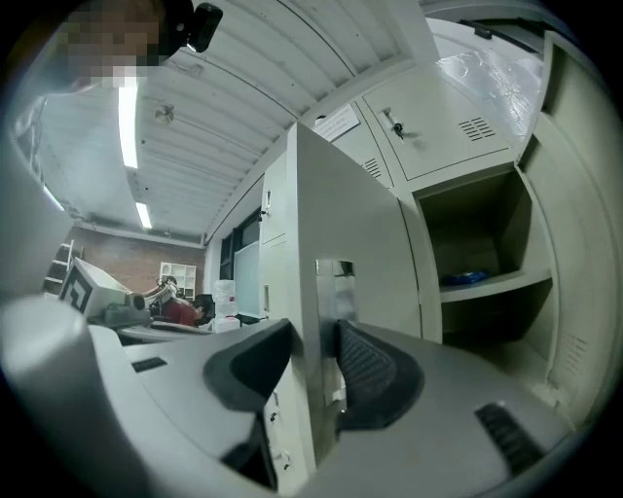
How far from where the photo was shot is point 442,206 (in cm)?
30.6

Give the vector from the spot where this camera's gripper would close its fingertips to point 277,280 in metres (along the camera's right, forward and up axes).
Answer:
(-0.125, 0.415, -0.057)

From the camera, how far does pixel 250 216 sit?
2.84 metres

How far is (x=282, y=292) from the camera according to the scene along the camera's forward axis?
0.49 meters

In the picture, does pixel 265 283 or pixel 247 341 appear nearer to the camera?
pixel 247 341

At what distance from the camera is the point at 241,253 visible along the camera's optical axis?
2.85 meters

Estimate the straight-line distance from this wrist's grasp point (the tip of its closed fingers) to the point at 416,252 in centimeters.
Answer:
24.7

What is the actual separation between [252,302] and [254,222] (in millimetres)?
1518

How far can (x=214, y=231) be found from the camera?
134.12 inches

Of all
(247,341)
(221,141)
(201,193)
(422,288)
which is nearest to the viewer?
(247,341)

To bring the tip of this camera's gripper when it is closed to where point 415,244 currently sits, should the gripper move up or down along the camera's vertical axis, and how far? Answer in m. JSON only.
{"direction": "up", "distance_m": 0.064}

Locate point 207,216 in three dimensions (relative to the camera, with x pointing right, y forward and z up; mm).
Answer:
(-2613, 3108, 836)

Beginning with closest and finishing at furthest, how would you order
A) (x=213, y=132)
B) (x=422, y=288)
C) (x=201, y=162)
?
(x=422, y=288), (x=213, y=132), (x=201, y=162)

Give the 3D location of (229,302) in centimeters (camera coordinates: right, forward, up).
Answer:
(-104.2, 160.4, -63.4)

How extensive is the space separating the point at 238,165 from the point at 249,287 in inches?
77.57

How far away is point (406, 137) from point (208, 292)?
450.1 cm

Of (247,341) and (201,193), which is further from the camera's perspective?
(201,193)

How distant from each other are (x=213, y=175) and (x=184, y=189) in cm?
74.8

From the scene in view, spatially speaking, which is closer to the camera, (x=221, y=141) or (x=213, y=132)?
(x=213, y=132)

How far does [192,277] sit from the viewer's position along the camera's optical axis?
3.70 metres

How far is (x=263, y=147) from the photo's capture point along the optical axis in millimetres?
1636

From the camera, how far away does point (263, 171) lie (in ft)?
5.81

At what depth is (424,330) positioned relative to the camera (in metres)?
0.21

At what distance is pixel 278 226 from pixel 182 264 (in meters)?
4.91

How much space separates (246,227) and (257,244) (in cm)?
88.6

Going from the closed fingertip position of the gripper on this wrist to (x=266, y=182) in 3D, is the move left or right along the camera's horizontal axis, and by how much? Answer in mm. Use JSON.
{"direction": "left", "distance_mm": 253}

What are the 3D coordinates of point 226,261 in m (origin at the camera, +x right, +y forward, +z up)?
(-2.263, 3.456, -0.278)
